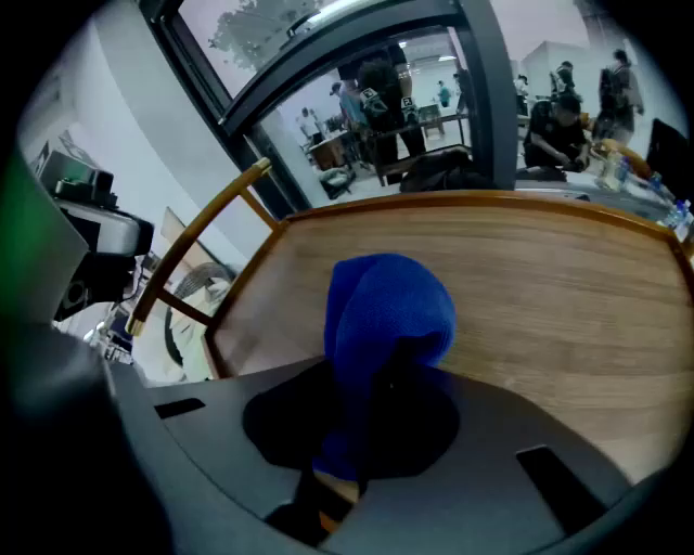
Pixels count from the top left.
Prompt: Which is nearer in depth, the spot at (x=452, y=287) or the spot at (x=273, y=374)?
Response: the spot at (x=273, y=374)

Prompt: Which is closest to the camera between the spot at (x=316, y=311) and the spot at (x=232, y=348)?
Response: the spot at (x=316, y=311)

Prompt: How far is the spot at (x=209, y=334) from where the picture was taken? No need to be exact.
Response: 228 millimeters

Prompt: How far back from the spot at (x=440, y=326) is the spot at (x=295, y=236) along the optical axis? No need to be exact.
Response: 205 millimeters

